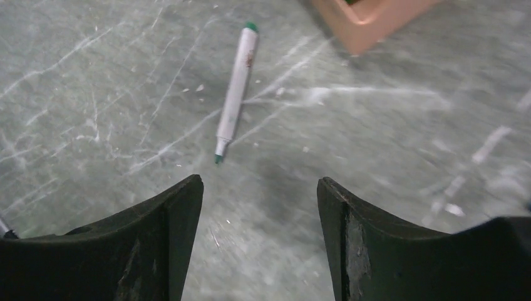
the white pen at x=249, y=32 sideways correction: left 1.1 cm
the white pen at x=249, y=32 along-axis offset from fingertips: 12.4 cm
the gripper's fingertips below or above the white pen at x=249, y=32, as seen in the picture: below
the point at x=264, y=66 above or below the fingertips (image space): above
